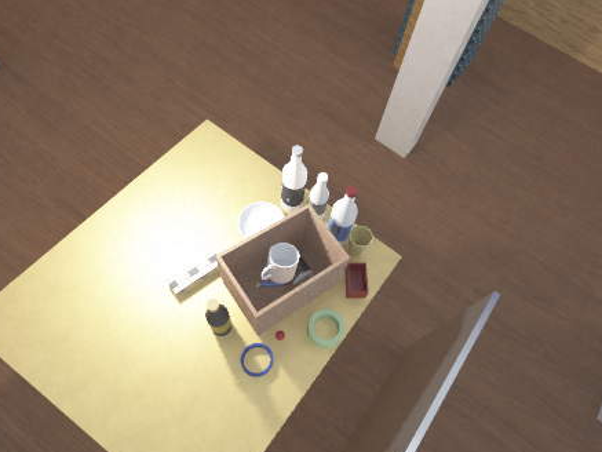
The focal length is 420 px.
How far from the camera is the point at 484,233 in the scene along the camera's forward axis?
2.35 meters

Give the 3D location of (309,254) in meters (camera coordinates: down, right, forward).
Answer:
(0.094, 0.030, 1.390)

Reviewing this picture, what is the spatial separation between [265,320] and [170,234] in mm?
457

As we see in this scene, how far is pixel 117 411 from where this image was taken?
1154 millimetres

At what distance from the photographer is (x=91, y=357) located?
3.974 feet

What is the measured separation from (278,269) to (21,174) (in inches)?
70.96

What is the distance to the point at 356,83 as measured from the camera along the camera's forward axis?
2.78 m

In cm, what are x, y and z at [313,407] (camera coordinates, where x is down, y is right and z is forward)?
(81.9, 5.8, 188.7)

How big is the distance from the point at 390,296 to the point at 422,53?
3.890 feet

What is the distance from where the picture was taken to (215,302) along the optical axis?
1.07 metres

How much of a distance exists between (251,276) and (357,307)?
1.142 feet

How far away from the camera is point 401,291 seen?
2161mm

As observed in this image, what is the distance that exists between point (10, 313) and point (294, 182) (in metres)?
0.87

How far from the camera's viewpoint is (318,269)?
53.87 inches

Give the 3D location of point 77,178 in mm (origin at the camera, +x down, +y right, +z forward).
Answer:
(-242, -1149, 2323)

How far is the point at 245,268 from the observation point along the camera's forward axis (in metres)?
1.31

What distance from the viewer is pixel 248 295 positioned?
1.31 metres
